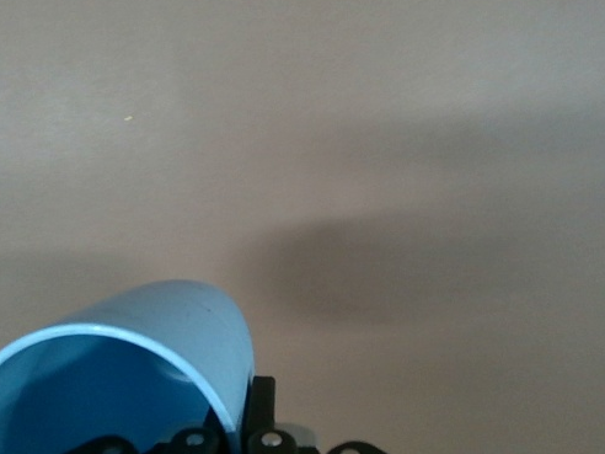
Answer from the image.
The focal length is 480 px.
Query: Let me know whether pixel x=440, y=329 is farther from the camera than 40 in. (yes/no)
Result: No
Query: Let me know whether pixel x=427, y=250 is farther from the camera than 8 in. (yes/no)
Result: Yes
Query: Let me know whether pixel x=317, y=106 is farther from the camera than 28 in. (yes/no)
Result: No
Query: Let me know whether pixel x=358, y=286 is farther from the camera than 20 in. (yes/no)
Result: No
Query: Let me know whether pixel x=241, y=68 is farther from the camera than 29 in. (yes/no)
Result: No
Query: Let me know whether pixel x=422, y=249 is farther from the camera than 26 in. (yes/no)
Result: No
